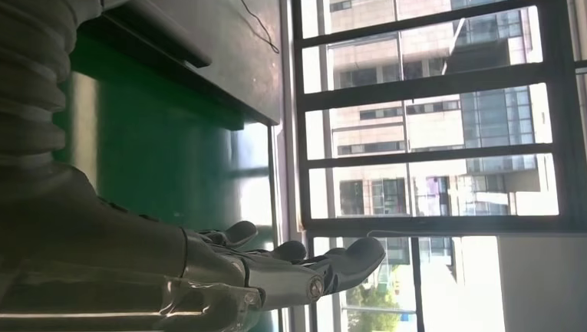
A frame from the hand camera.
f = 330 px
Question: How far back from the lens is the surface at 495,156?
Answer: About 2079 millimetres.

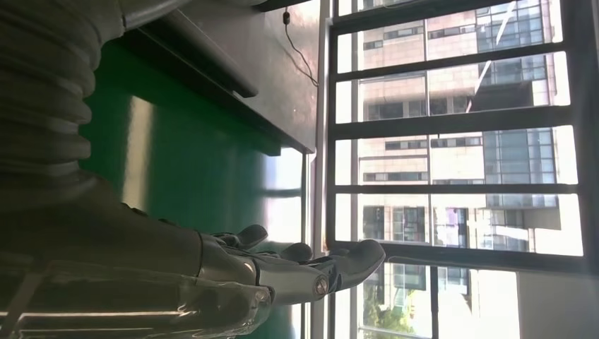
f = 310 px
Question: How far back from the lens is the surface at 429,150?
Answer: About 2288 millimetres.

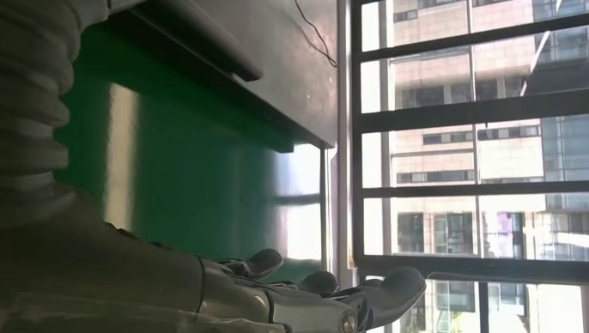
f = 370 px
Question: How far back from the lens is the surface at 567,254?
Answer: About 1838 millimetres.

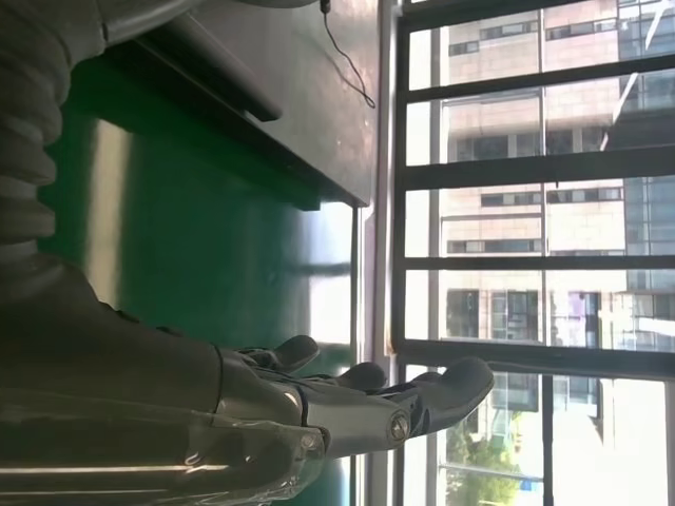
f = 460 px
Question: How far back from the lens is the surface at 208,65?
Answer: About 346 millimetres.

